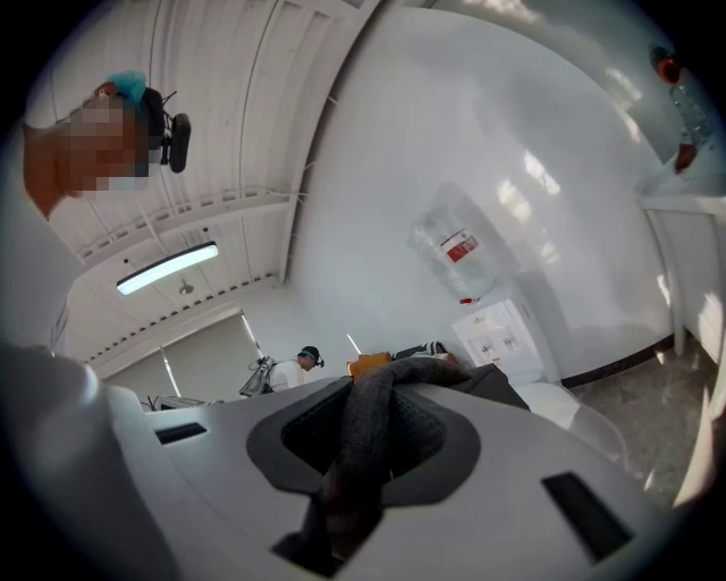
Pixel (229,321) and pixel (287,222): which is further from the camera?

pixel (229,321)

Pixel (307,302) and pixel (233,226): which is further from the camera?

pixel (307,302)

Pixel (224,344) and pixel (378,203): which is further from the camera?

pixel (224,344)

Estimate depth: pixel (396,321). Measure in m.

1.42 m

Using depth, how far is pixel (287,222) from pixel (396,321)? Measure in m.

1.73 m

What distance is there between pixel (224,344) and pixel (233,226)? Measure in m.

1.96 m

